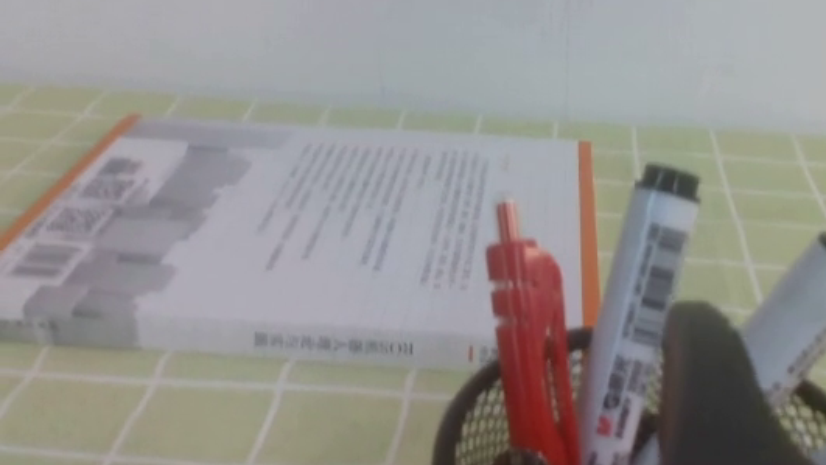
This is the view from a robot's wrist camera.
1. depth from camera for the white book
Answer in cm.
41.9
